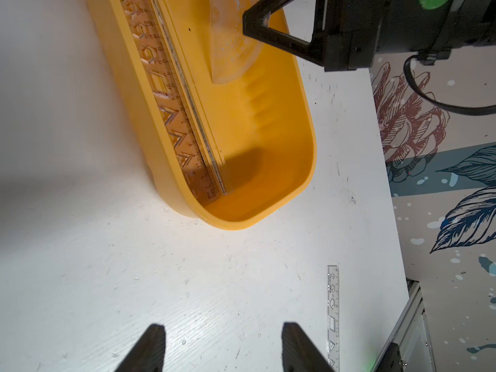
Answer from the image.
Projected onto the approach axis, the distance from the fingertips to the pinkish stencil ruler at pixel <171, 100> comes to 16 centimetres.
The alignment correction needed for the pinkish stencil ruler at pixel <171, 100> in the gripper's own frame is 5 centimetres left and 7 centimetres up.
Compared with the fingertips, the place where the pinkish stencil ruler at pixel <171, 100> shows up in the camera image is higher.
